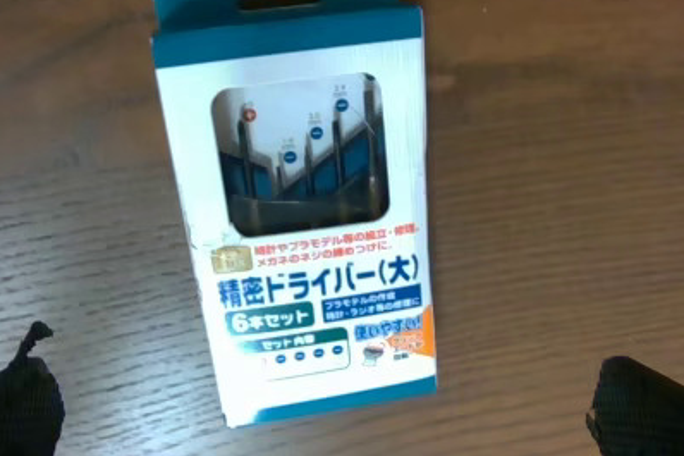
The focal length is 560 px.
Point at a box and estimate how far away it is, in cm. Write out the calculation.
Position in the image: (286, 43)
Edge pixels: (180, 200), (423, 176)
Apparent span = √((423 − 180)² + (200 − 176)²) = 244 px
True span ≈ 7.3 cm
Depth = focal length × true span / apparent span = 560 × 7.3 / 244 = 16.8 cm
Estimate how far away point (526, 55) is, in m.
0.188
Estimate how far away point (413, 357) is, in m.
0.192
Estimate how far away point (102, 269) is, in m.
0.189
